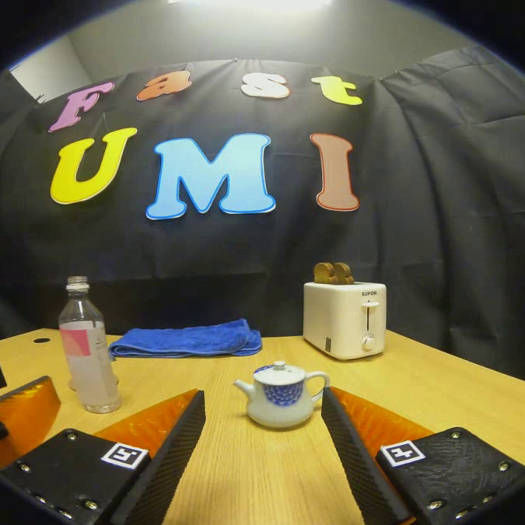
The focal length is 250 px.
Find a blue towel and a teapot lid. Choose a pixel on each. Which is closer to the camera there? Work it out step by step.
Blue towel: at (224, 339), depth ≈ 54.8 cm
Teapot lid: at (279, 374), depth ≈ 25.8 cm
Compare the depths: 25.8 < 54.8
Closer: teapot lid
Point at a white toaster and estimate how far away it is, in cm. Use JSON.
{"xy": [344, 308], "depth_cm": 44.5}
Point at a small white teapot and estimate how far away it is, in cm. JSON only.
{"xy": [279, 409], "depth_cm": 24.1}
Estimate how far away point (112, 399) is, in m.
0.25
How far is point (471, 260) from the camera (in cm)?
52.3
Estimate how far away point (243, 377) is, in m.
0.41
